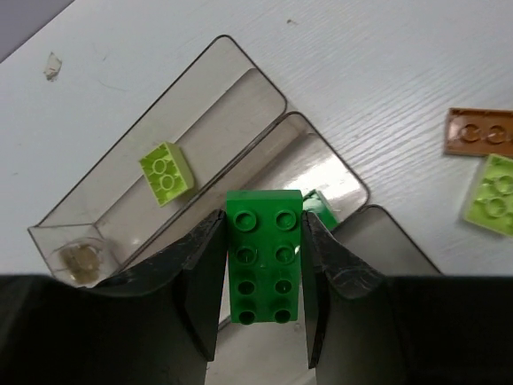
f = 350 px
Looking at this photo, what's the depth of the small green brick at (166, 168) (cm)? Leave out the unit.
29.6
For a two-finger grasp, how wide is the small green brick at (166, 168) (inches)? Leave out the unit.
1.5
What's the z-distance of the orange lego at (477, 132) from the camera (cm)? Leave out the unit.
24.5
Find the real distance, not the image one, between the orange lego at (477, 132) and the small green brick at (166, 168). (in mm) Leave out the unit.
243
